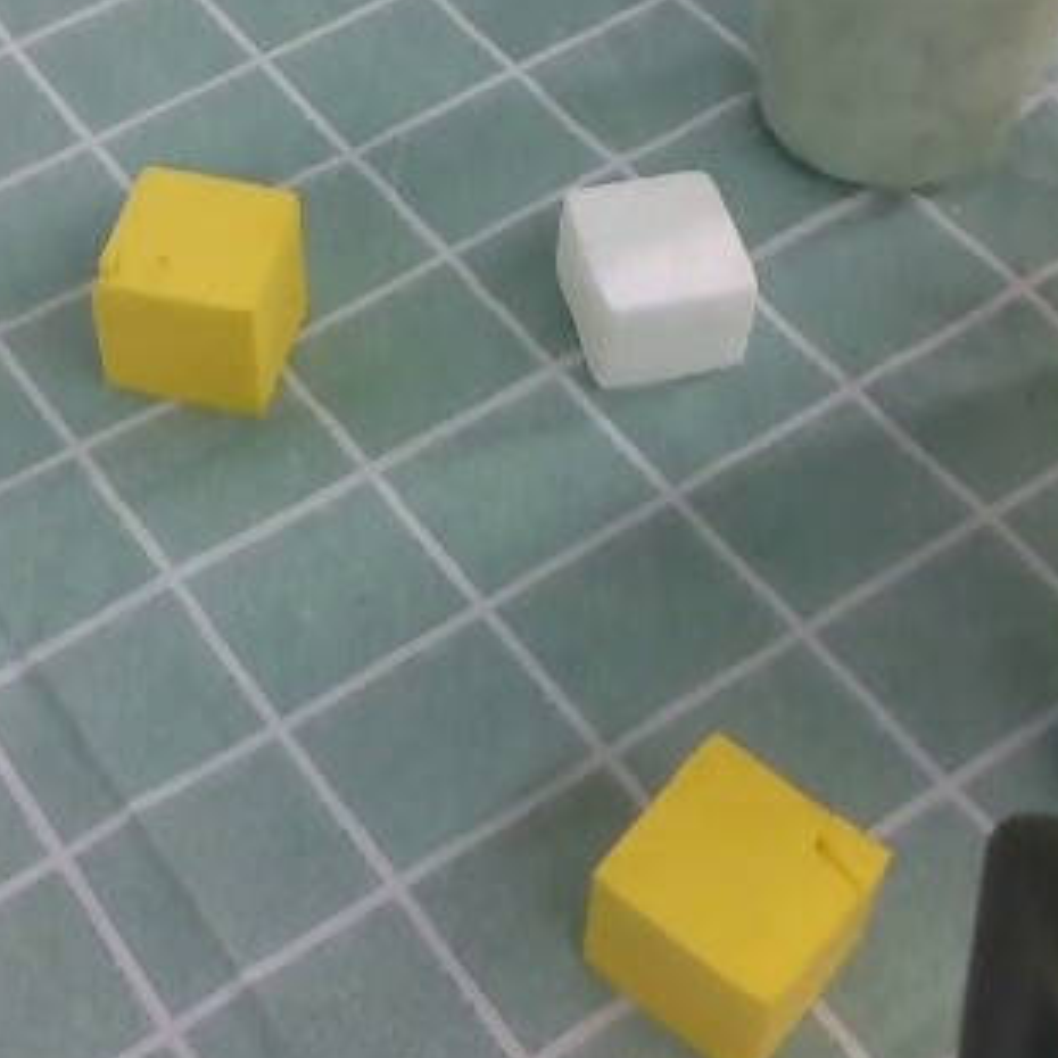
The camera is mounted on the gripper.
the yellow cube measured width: 4.2 cm
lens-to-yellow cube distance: 33.8 cm
